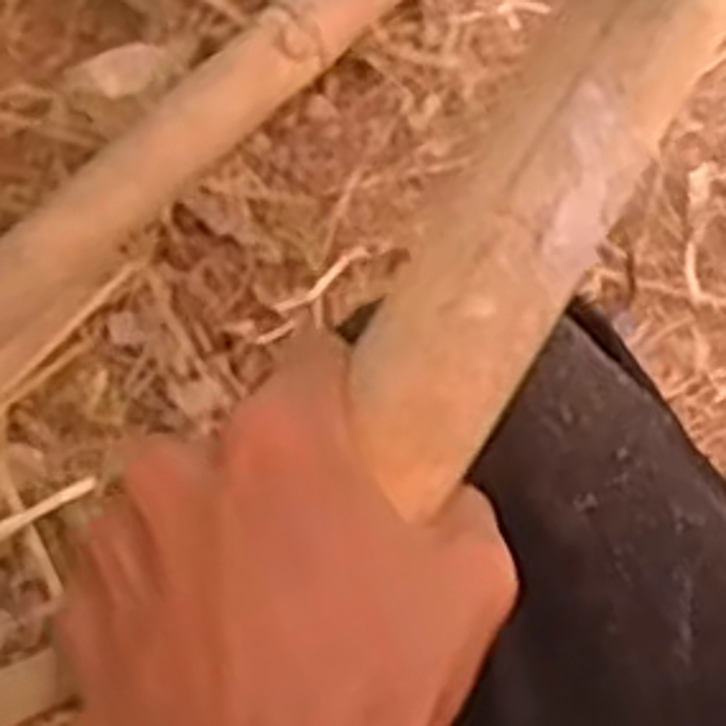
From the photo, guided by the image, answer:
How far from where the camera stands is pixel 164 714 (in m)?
0.306

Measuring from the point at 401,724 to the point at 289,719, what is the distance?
0.025 meters

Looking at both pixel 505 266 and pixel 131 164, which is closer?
pixel 505 266

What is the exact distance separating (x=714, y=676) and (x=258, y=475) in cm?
12.5

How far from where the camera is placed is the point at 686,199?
2.553ft

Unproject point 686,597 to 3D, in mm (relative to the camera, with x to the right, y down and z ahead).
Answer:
(80, 58, 361)

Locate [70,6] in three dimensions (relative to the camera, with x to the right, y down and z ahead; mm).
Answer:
(-159, -194, 842)

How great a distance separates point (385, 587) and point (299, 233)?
1.513 ft

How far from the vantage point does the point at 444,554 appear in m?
0.329

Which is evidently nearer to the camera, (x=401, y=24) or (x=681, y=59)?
(x=681, y=59)

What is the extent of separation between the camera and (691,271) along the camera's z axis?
2.514 ft

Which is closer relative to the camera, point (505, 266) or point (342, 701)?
point (342, 701)

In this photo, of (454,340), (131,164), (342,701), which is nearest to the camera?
(342,701)

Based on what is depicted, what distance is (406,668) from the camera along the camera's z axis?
312 millimetres

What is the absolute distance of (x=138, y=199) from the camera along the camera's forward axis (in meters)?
0.726

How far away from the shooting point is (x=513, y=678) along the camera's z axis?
355 mm

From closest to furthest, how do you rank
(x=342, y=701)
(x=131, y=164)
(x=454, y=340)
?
(x=342, y=701) → (x=454, y=340) → (x=131, y=164)

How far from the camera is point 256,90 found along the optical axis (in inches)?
29.01

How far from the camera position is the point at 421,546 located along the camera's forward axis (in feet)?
1.076

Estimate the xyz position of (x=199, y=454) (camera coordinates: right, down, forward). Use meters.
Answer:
(-0.035, 0.020, 0.325)

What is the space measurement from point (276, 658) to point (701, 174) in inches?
21.24

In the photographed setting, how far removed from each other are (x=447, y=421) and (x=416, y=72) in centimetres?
45.7

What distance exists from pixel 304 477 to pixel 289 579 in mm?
23
